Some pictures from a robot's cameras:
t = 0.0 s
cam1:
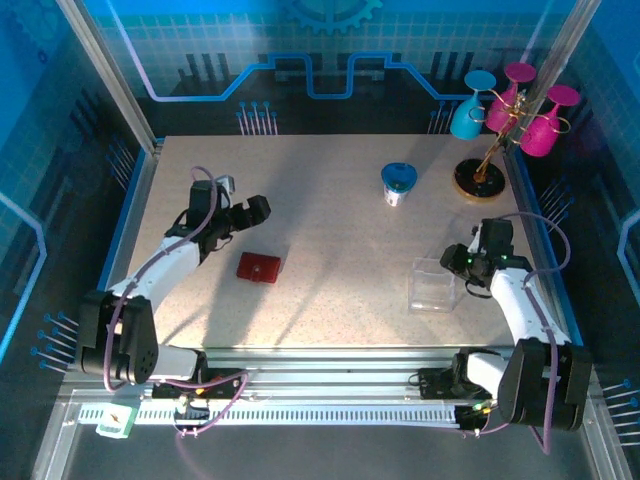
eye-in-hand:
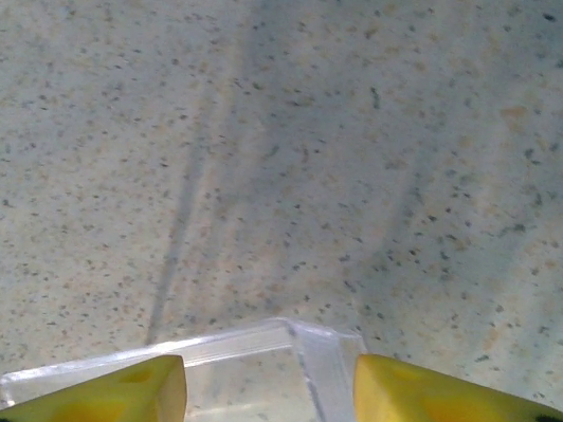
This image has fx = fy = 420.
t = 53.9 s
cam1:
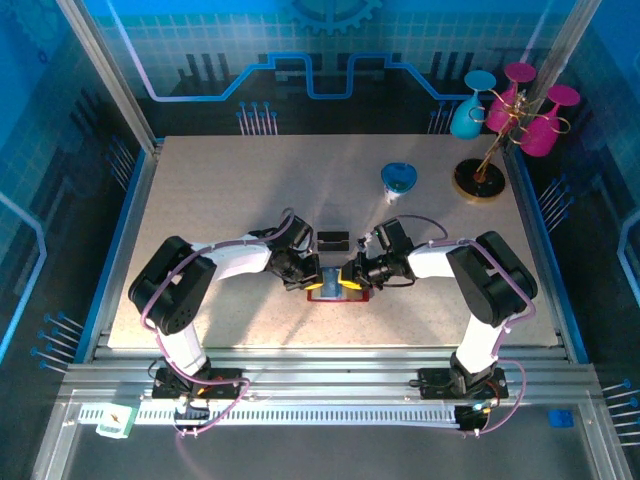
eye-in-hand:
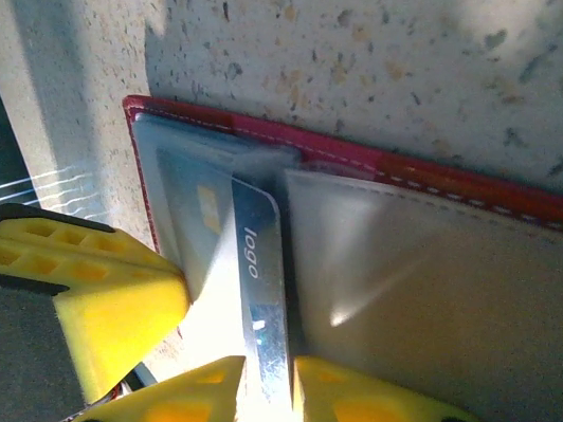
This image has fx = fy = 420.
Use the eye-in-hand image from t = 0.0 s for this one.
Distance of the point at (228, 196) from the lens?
17.2 centimetres
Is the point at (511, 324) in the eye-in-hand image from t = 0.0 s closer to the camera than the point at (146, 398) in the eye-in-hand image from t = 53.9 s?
no
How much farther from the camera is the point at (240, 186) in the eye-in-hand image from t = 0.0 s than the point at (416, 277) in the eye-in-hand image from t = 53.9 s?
10.3 centimetres
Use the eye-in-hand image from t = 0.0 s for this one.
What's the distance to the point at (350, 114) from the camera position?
15.6 centimetres
